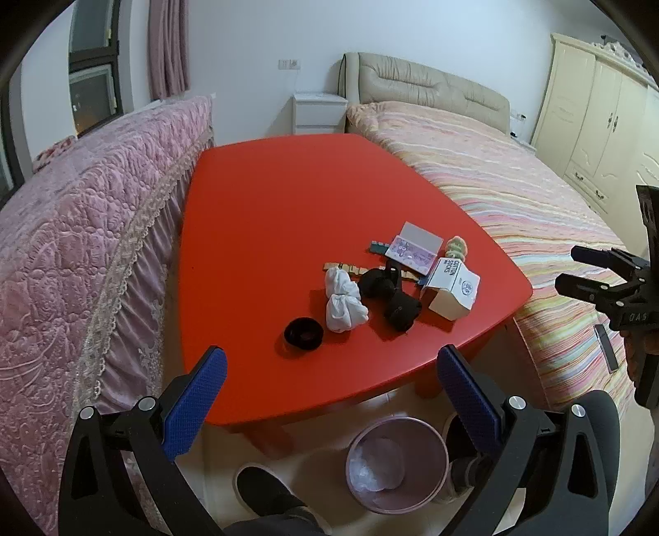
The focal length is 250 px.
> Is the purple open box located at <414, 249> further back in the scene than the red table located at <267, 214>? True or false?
False.
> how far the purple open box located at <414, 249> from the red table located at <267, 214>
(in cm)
Roughly 24 centimeters.
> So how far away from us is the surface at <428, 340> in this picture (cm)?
Roughly 26 centimeters.
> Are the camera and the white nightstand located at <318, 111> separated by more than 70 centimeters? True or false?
True.
